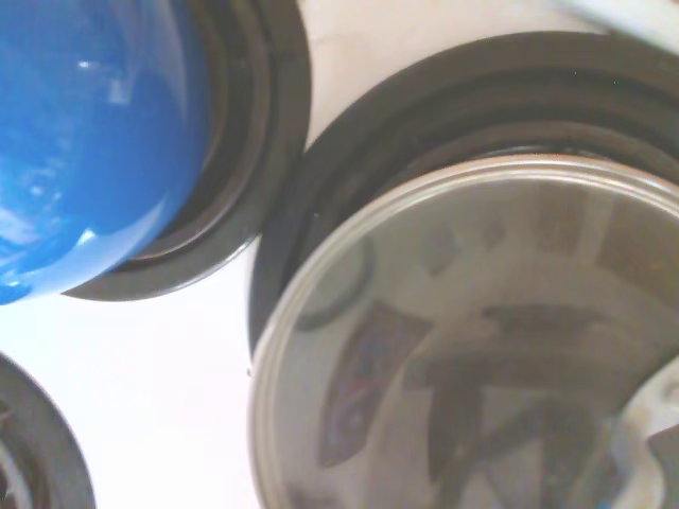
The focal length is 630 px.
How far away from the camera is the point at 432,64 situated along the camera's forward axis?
0.272 meters

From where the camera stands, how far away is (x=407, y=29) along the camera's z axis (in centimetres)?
27.6

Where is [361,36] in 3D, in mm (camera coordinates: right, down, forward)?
(6, -97, 280)

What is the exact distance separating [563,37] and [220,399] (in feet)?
0.755

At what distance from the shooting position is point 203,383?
0.321m

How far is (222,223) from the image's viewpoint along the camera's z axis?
0.299m

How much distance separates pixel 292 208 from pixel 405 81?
7.6 centimetres

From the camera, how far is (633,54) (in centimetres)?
26.5

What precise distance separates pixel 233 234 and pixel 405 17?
124 millimetres

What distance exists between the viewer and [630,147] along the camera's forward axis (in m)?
0.267

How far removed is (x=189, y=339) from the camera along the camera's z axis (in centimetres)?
31.9

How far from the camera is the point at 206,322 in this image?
31.7cm

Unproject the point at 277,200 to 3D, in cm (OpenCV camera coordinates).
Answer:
(-3.3, -2.7, 29.6)

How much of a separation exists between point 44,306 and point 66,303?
0.041 feet

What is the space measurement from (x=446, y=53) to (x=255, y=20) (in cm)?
8.5

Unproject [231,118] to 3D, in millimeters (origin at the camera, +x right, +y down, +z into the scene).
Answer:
(-53, -64, 289)

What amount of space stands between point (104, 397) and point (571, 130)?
0.259m

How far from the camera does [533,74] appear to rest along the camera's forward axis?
26.8 centimetres
